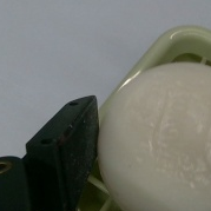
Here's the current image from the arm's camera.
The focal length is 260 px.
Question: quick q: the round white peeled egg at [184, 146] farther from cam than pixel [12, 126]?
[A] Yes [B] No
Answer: [B] No

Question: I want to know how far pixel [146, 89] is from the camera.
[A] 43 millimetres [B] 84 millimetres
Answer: [B] 84 millimetres

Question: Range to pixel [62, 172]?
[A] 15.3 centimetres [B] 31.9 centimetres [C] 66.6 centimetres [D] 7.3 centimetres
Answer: [D] 7.3 centimetres

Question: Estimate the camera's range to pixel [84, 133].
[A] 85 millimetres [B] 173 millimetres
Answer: [A] 85 millimetres

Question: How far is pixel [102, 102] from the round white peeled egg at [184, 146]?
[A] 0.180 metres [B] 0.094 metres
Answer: [B] 0.094 metres

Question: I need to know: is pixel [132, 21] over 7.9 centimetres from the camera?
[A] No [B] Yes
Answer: [B] Yes

